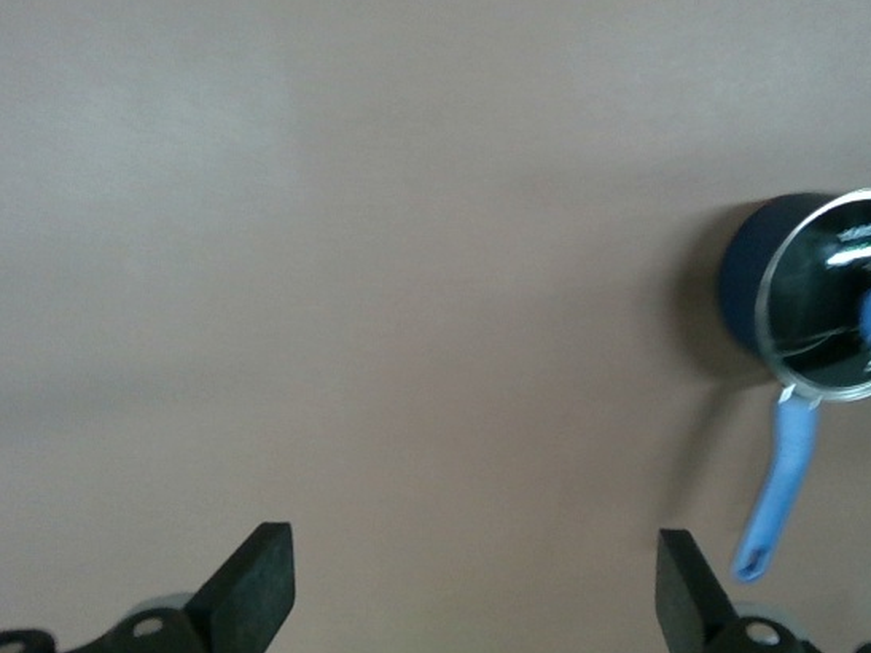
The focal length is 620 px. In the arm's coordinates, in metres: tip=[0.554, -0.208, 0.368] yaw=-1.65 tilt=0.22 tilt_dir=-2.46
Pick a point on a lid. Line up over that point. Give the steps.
Lid: pixel (857, 290)
Spot straight below the gripper: (435, 299)
Error right in the picture ≈ 0.332 m
Error up in the picture ≈ 0.006 m
Picture right, in the arm's axes = (cos(yaw), sin(yaw)) = (cos(-1.65), sin(-1.65)) = (-0.079, -0.997)
Picture up, in the arm's axes = (-sin(yaw), cos(yaw)) = (0.997, -0.079)
Move = error right · picture right + error up · picture up = 0.332 · (-0.079, -0.997) + 0.006 · (0.997, -0.079) = (-0.020, -0.331) m
Target = tip + move = (0.554, -0.208) + (-0.020, -0.331) = (0.534, -0.539) m
Length of the move = √((-0.020)² + (-0.331)²) = 0.332 m
Lined up to begin with (within 0.02 m)? 0.332 ≥ 0.02, so no
